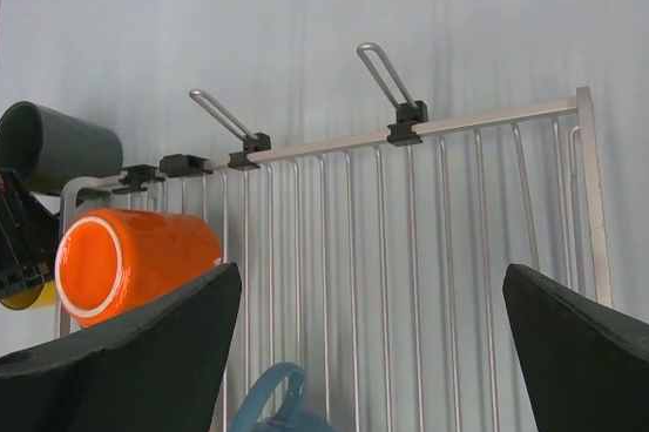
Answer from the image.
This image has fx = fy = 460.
<question>Which sideways error, left or right from the camera's view, does the gripper have when the orange cup at (x=120, y=257) is the reference?</question>
<answer>right</answer>
<question>Which side of the dark cup at (x=53, y=148) is its near side to the gripper, right or left, as the camera sees it?</question>
<answer>right</answer>
<question>Sliding a ruler held flat across the picture from its bottom edge upward, which of the dark cup at (x=53, y=148) or the orange cup at (x=120, y=257) does the ruler reach first?</question>
<answer>the orange cup</answer>
